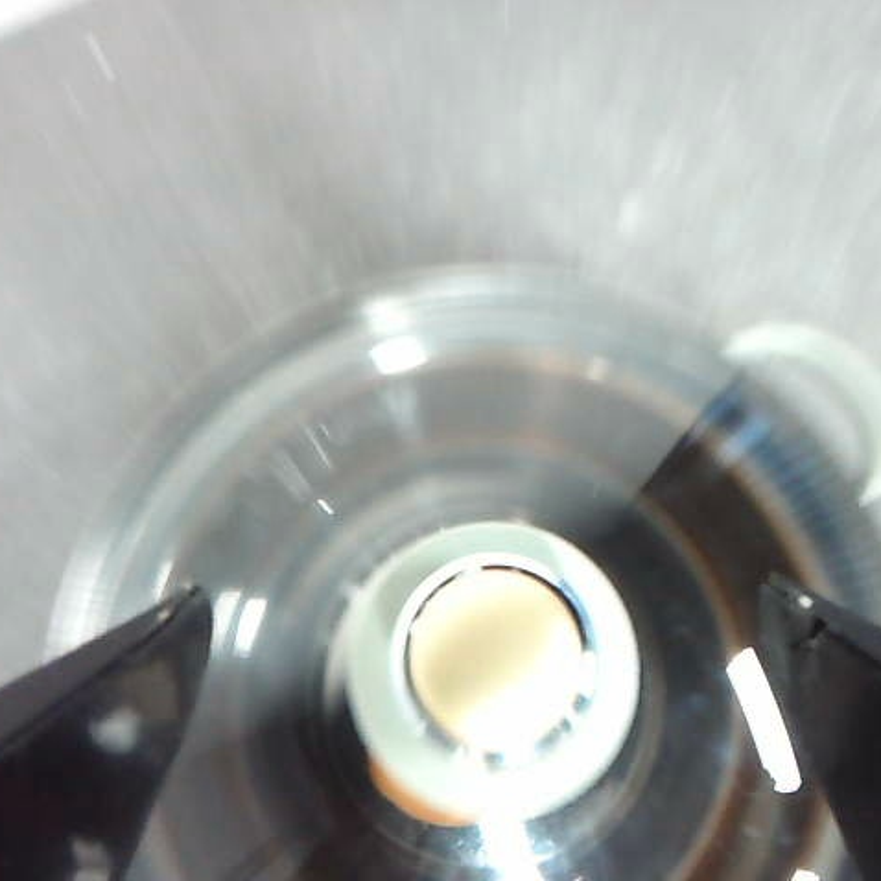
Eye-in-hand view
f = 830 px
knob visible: yes
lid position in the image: <257, 476>
